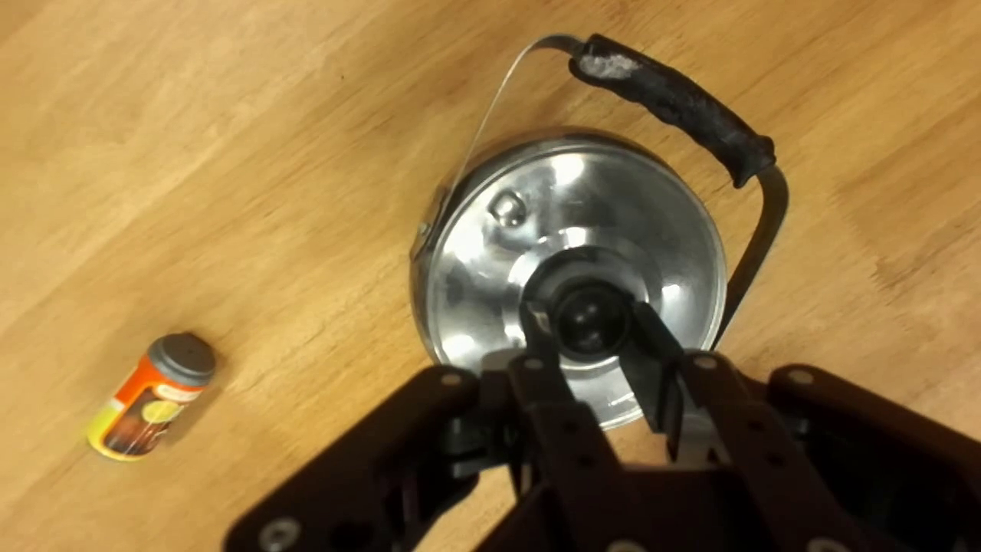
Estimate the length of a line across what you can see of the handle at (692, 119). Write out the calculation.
True span ≈ 7.6 cm
Endpoints: (583, 44), (765, 169)
Apparent span = √((765 - 583)² + (169 - 44)²) = 221 px
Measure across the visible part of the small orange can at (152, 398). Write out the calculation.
True span ≈ 2.5 cm
Endpoints: (127, 379), (176, 416)
Apparent span = √((176 - 127)² + (416 - 379)²) = 61 px
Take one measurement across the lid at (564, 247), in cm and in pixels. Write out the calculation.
True span ≈ 9.0 cm
Endpoints: (430, 261), (717, 233)
Apparent span = √((717 - 430)² + (261 - 233)²) = 288 px
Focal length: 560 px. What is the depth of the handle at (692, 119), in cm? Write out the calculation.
Distance = focal length · true span / apparent span = 560 · 7.6 / 221 = 19.3 cm
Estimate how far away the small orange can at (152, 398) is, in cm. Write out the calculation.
Distance = focal length · true span / apparent span = 560 · 2.5 / 61 = 23.0 cm
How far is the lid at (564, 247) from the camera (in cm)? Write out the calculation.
Distance = focal length · true span / apparent span = 560 · 9.0 / 288 = 17.5 cm
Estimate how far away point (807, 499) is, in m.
0.077
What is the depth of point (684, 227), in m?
0.174
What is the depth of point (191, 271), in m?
0.250
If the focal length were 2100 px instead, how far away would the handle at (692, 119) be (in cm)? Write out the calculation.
Distance = focal length · true span / apparent span = 2100 · 7.6 / 221 = 72.2 cm
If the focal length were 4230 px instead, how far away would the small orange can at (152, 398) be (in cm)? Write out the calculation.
Distance = focal length · true span / apparent span = 4230 · 2.5 / 61 = 173.4 cm
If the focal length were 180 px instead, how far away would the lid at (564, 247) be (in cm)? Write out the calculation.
Distance = focal length · true span / apparent span = 180 · 9.0 / 288 = 5.6 cm
